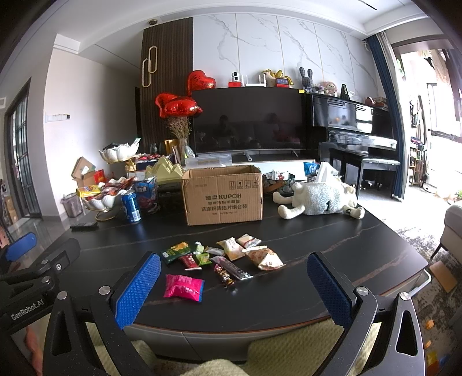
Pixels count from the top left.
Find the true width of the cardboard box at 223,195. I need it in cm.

23.5 centimeters

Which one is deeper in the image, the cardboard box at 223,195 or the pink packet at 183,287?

The cardboard box

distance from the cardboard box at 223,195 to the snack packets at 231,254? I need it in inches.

7.2 inches

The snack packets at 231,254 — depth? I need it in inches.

15.7 inches

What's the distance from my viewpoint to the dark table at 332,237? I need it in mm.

441 millimeters

